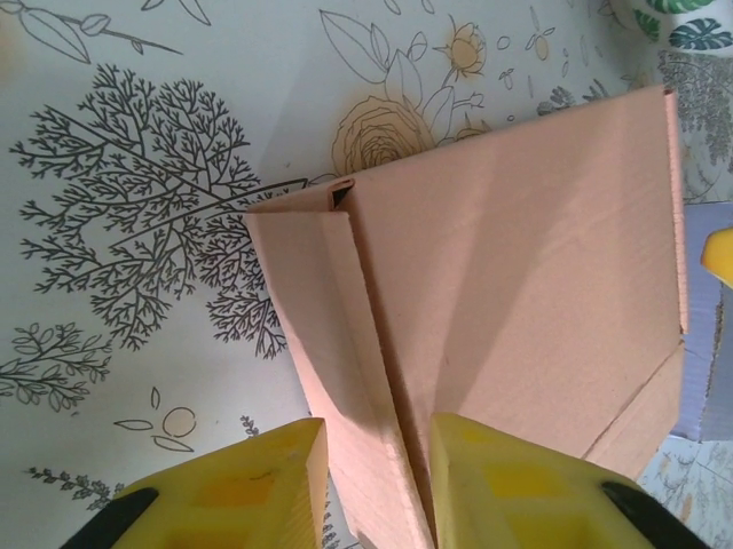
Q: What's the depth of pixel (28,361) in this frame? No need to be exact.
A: About 9 cm
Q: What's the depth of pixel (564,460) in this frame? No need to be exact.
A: About 7 cm
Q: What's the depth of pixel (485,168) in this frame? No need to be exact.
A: About 10 cm
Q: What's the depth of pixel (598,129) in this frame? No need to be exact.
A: About 13 cm
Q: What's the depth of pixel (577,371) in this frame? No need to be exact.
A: About 13 cm
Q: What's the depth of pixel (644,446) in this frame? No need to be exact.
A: About 17 cm
